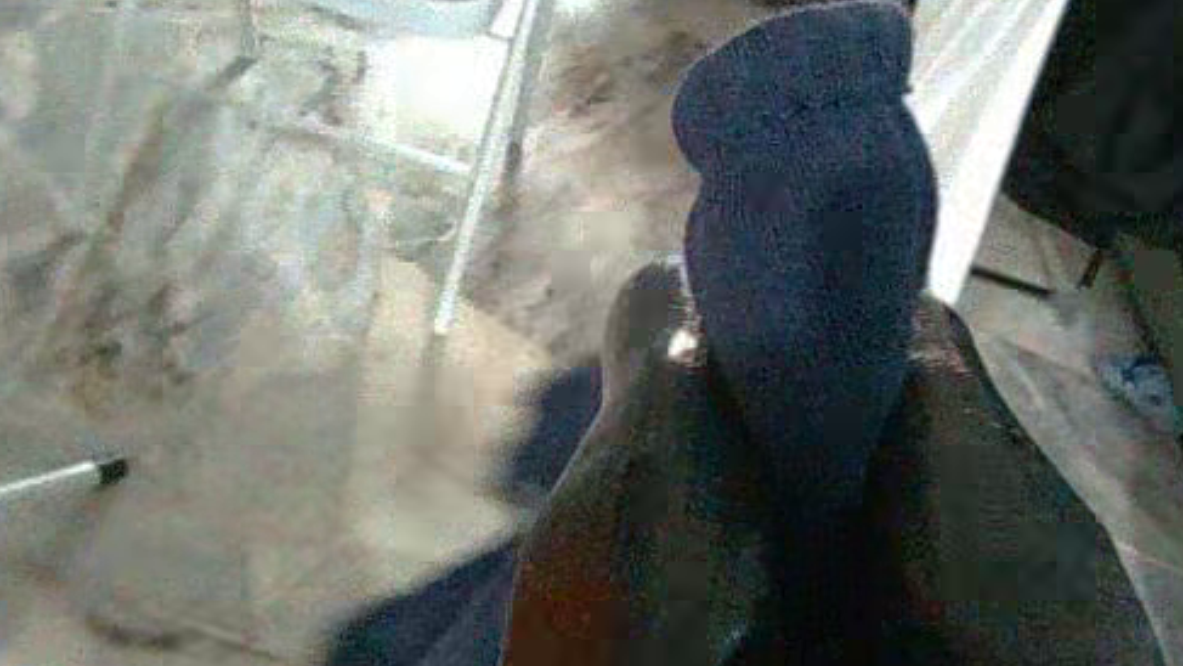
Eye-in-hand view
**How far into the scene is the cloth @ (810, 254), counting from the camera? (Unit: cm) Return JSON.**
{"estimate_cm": 6.2}

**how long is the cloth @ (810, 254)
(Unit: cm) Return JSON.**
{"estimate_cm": 3.4}

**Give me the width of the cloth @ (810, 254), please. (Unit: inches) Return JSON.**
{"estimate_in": 0.6}

